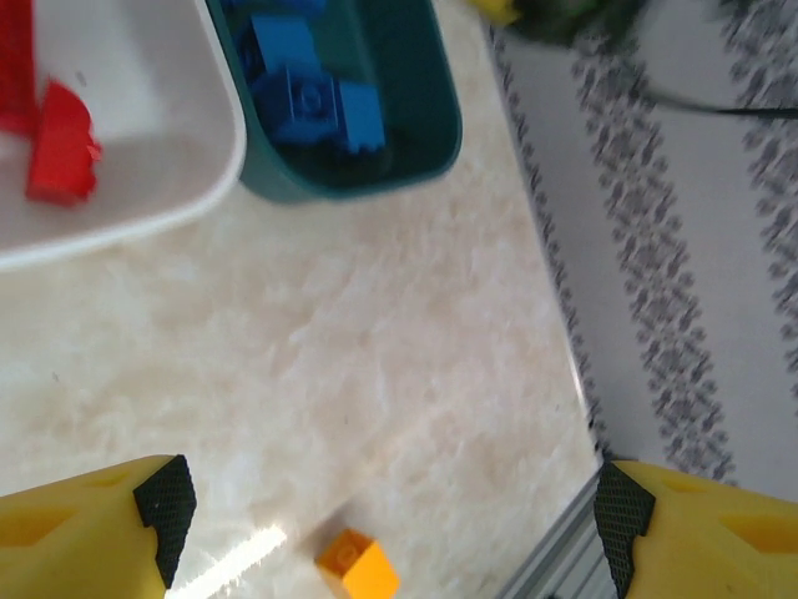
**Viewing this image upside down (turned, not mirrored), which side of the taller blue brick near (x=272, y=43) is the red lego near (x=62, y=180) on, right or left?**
right

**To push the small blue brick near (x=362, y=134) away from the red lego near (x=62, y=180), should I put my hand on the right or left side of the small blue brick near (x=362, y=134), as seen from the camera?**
left

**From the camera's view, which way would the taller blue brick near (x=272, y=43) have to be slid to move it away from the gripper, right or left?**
left

